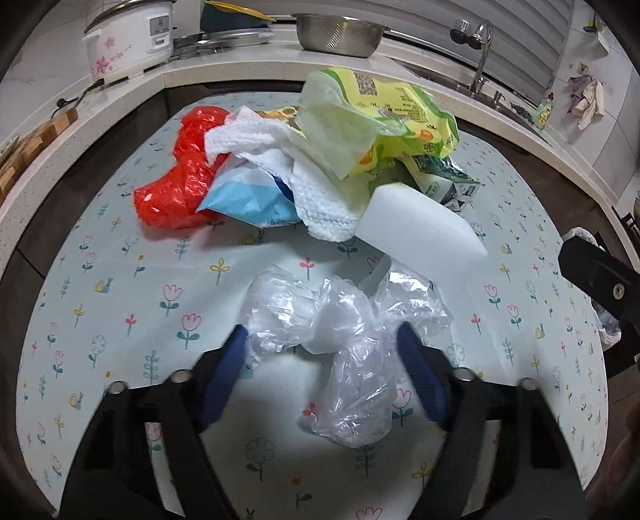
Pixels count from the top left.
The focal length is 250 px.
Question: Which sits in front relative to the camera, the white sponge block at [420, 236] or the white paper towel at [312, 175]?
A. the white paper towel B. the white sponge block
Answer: B

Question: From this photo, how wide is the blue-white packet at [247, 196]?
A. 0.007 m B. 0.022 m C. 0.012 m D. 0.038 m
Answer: D

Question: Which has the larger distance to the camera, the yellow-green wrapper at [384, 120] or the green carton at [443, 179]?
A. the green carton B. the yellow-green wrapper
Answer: A

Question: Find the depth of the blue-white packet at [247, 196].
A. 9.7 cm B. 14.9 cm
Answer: B

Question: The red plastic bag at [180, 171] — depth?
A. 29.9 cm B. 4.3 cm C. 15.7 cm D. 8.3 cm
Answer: C

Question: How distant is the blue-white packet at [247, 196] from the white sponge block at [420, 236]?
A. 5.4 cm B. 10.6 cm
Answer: B

